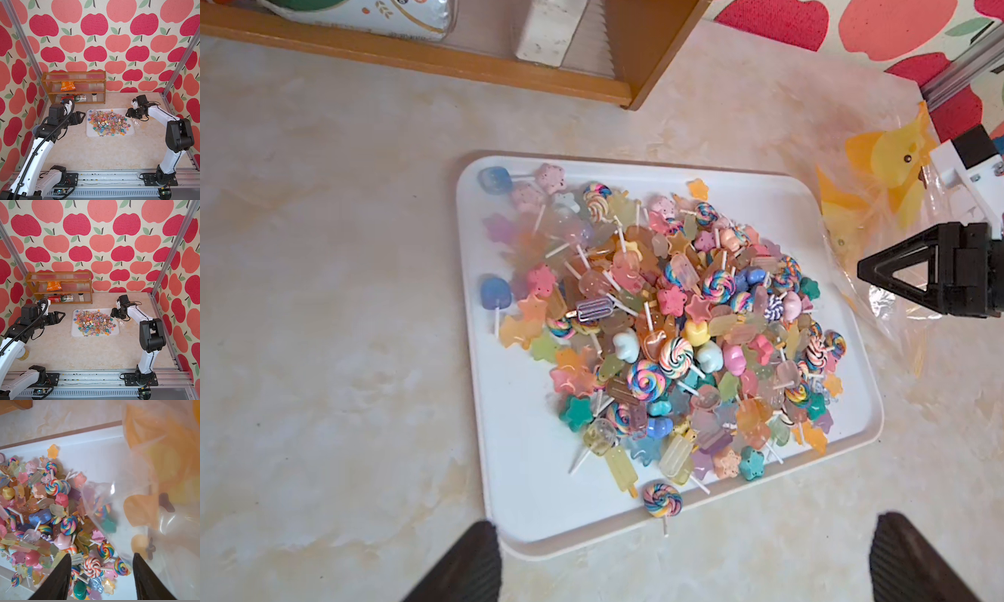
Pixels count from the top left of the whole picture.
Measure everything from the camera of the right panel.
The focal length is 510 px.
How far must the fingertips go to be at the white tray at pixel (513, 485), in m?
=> 0.270 m
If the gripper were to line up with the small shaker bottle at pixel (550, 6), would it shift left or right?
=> left
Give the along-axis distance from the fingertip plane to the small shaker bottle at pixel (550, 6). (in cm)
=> 35.8 cm
